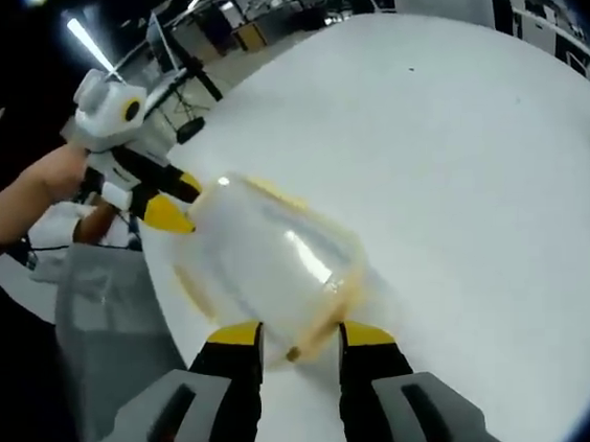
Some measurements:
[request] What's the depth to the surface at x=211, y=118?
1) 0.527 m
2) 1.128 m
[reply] 1) 0.527 m
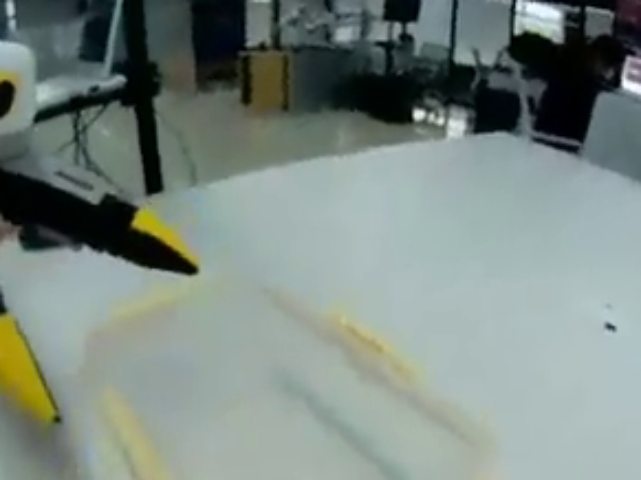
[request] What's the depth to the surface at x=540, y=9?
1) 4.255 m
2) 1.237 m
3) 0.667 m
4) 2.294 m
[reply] 1) 4.255 m
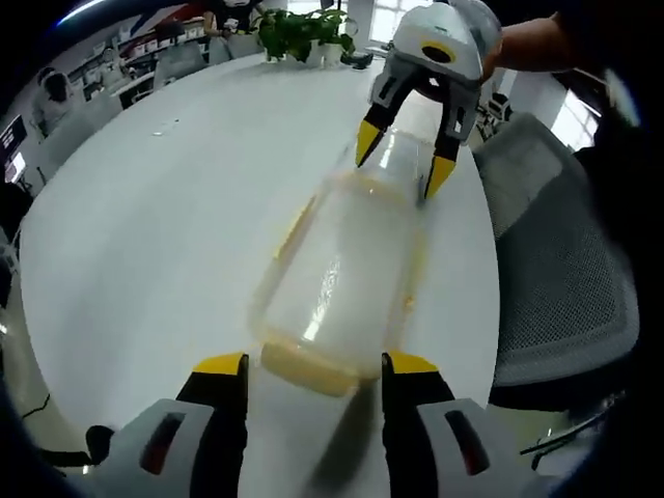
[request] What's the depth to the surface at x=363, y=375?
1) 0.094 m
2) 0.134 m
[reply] 2) 0.134 m
